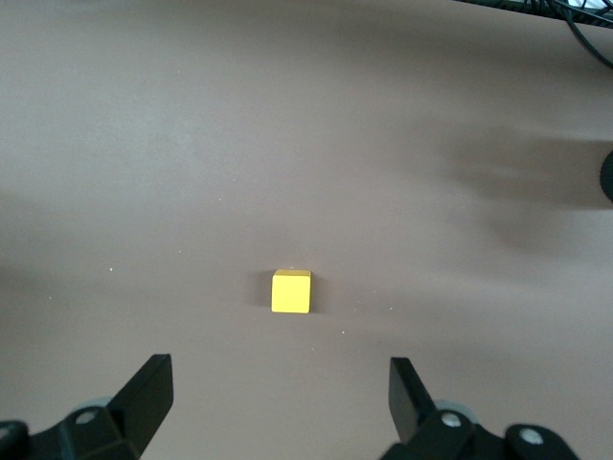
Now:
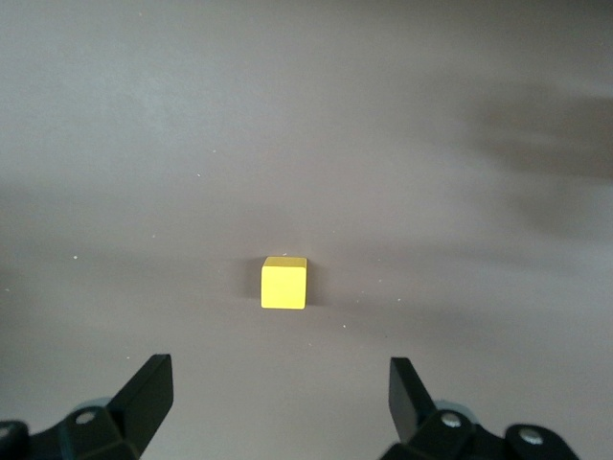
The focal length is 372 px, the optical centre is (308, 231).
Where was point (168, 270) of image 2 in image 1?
[190, 281]
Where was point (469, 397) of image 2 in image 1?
[457, 400]
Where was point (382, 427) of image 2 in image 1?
[382, 427]
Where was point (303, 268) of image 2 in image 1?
[308, 277]
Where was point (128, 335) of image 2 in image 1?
[152, 340]
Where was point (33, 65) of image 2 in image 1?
[89, 110]
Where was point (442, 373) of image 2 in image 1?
[431, 377]
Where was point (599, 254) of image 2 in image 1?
[563, 269]
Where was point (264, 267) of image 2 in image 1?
[275, 276]
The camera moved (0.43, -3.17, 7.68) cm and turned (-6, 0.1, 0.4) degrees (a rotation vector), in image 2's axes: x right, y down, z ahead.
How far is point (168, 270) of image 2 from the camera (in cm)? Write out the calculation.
Same point in image 1: (190, 281)
Lens distortion: small
Corrected for the turn = (190, 281) rotated by (6, -0.1, -0.4) degrees = (191, 243)
Shift in y = 243 − 270 = -27 px
Pixels from centre = 243 − 231 = 12 px
Depth = (focal length × move down − pixels from centre × move ahead) ÷ shift = (372 × (-3.17) − 12 × 7.68) ÷ (-27) = (-1179.24 − 92.16) ÷ (-27) = -1271.4 ÷ (-27) = 47.1 cm
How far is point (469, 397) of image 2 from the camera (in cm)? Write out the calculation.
Same point in image 1: (457, 400)
Lens distortion: small
Corrected for the turn = (457, 400) rotated by (6, -0.1, -0.4) degrees = (451, 354)
Shift in y = 354 − 397 = -43 px
Pixels from centre = 354 − 231 = 123 px
Depth = (focal length × move down − pixels from centre × move ahead) ÷ shift = (372 × (-3.17) − 123 × 7.68) ÷ (-43) = (-1179.24 − 944.64) ÷ (-43) = -2123.88 ÷ (-43) = 49.4 cm
